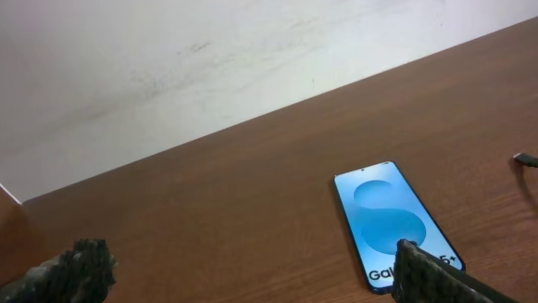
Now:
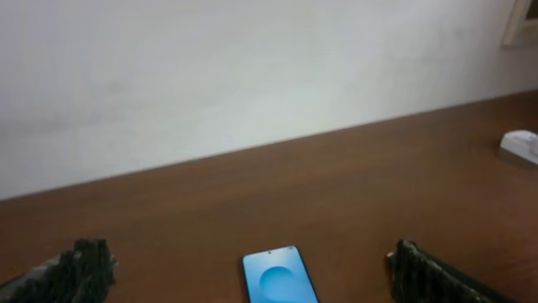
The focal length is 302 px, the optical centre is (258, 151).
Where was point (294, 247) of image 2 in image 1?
[389, 162]
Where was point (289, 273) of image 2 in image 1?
[386, 184]
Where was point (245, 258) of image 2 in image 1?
[336, 178]
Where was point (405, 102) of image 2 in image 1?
[526, 0]
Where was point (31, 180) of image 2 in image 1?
[143, 146]
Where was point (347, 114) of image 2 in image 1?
[444, 32]
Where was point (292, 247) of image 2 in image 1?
[387, 162]
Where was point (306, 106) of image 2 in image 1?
[390, 31]
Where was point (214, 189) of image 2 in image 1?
[299, 129]
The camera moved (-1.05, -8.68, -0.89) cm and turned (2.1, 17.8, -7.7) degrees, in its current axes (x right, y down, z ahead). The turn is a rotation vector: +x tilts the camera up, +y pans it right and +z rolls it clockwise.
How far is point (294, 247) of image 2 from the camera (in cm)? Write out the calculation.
Same point in image 1: (389, 162)
Lens distortion: small
Without the rotation = (389, 162) rotated by (-2.1, -17.8, 7.7) degrees = (285, 182)
Parallax in y = 182 − 247 = -65 px
Pixels from centre = 182 − 151 = 31 px
Depth = (focal length × move down − pixels from centre × move ahead) ÷ parallax = (302 × (-8.68) − 31 × (-0.89)) ÷ (-65) = (-2621.36 − (-27.59)) ÷ (-65) = -2593.77 ÷ (-65) = 39.9 cm
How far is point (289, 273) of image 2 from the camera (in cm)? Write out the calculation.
Same point in image 1: (386, 184)
Lens distortion: small
Without the rotation = (386, 184) rotated by (-2.1, -17.8, 7.7) degrees = (280, 202)
Parallax in y = 202 − 273 = -71 px
Pixels from centre = 202 − 151 = 51 px
Depth = (focal length × move down − pixels from centre × move ahead) ÷ parallax = (302 × (-8.68) − 51 × (-0.89)) ÷ (-71) = (-2621.36 − (-45.39)) ÷ (-71) = -2575.97 ÷ (-71) = 36.3 cm
